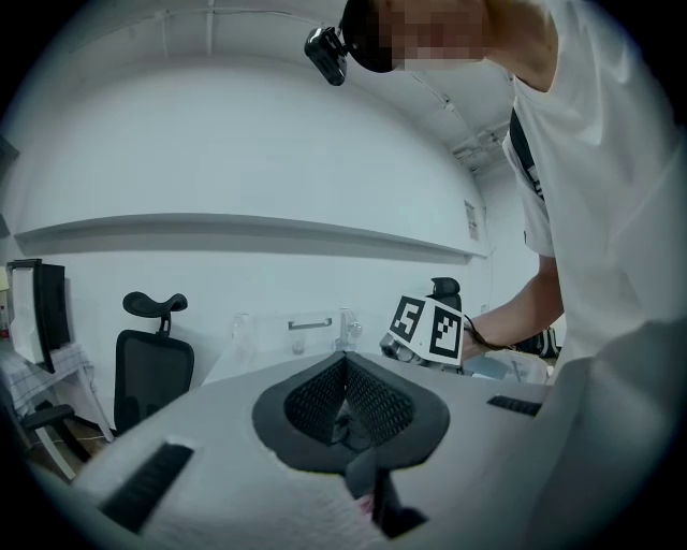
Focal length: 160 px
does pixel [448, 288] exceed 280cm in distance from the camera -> no
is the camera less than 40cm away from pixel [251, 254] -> no
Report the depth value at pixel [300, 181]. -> 82.5cm
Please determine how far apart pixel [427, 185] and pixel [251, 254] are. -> 159.2cm
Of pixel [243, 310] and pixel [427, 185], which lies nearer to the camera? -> pixel [243, 310]
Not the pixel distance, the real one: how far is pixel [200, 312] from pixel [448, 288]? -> 173.9cm
